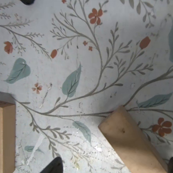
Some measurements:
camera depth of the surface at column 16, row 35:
15 cm
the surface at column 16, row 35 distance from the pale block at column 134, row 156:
15 cm
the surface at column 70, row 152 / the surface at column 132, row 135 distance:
7 cm
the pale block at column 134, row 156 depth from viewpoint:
10 cm
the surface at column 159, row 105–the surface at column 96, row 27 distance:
8 cm
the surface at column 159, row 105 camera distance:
10 cm
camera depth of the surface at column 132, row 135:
10 cm
